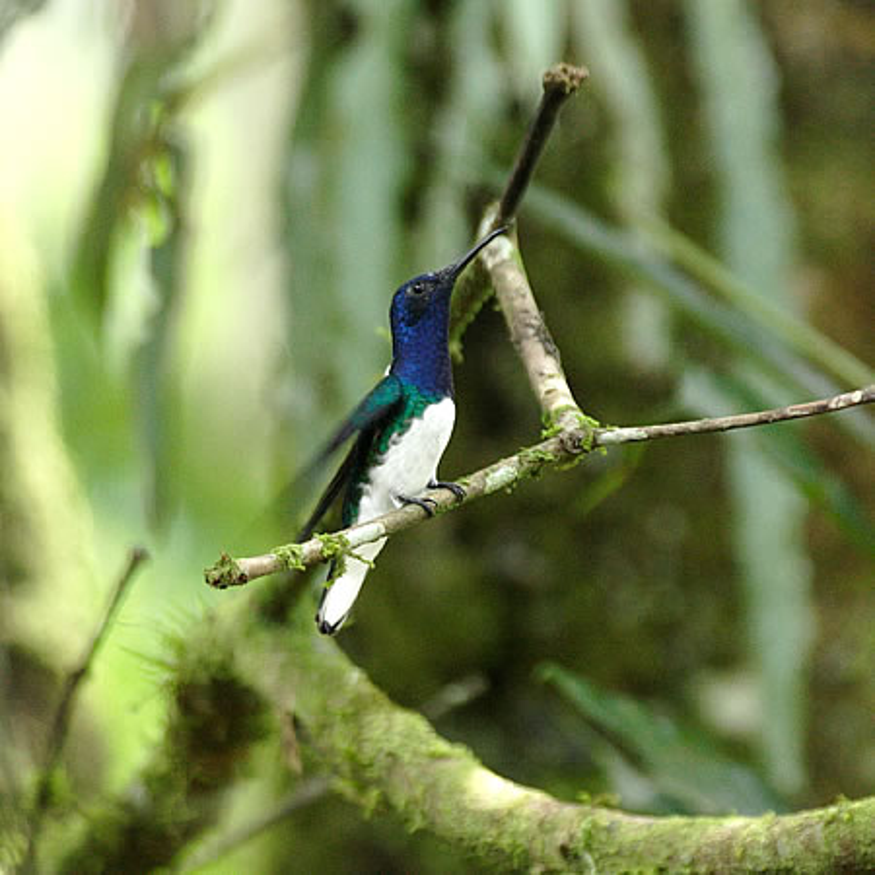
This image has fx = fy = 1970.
The depth of the hummingbird is 451 mm.
A straight line from the twig at <69, 702> to the hummingbird at <395, 430> would be 242 mm long.
From where the picture was taken, the surface at <205, 683> is about 669 mm away.
In this image, the depth of the twig at <69, 702> is roughly 646 mm.
The scene depth at the surface at <387, 230> is 775 mm.
